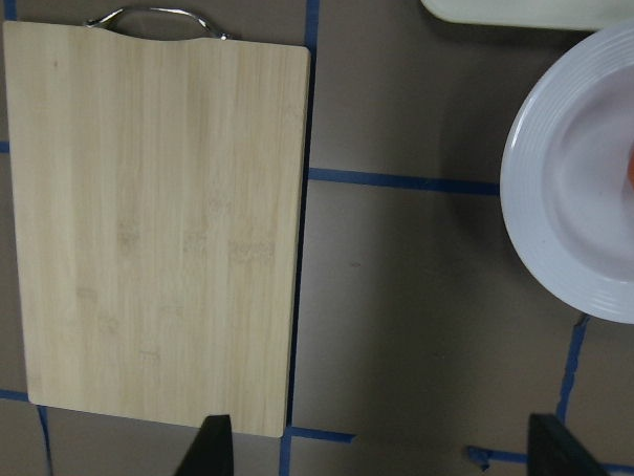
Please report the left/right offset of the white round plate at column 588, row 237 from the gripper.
Right 18.4 cm
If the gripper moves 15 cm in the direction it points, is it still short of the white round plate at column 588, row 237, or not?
Yes
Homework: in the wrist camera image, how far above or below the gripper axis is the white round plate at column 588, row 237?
Up 4.6 cm
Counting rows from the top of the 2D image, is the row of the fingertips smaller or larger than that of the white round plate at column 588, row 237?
Larger
